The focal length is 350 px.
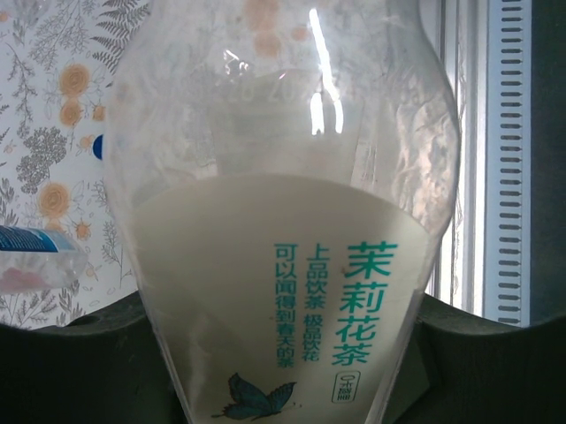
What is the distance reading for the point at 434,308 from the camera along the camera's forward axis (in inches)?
3.24

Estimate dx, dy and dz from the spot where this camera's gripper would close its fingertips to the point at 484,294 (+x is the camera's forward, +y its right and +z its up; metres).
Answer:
(0.179, 0.194, -0.060)

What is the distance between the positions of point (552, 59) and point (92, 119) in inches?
19.54

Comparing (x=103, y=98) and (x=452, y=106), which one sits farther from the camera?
(x=103, y=98)

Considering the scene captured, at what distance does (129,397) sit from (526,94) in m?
0.414

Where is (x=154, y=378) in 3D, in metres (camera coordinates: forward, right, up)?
(0.079, -0.029, -0.038)

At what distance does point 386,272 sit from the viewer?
64 mm

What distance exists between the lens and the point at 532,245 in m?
0.326

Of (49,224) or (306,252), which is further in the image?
(49,224)

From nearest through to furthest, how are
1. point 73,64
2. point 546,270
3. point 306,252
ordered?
1. point 306,252
2. point 546,270
3. point 73,64

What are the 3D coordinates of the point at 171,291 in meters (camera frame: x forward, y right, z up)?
(0.066, -0.021, -0.015)

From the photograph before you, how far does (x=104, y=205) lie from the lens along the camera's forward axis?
0.394 meters

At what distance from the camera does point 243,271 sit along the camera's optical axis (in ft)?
0.143

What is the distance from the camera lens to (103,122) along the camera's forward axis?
0.404 metres

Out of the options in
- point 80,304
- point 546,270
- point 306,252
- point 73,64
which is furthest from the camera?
point 73,64

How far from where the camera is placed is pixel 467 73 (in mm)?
349

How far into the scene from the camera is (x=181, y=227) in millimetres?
43

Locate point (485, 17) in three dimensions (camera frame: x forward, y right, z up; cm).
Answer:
(35.1, 21.0, 20.1)

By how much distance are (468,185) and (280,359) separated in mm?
347

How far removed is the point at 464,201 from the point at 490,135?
7.1 centimetres

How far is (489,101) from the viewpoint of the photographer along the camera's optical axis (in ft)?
1.126

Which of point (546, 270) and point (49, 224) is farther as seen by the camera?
point (49, 224)

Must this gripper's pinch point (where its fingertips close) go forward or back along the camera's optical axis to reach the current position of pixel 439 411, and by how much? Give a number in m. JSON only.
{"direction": "back", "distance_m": 0.086}

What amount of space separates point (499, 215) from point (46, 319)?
498 millimetres

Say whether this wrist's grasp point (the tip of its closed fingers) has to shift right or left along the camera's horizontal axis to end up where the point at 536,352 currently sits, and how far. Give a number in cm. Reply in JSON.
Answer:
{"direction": "right", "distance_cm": 2.8}

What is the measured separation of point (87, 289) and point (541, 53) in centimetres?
53.8

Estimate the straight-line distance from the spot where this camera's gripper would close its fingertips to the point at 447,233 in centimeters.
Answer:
25.1
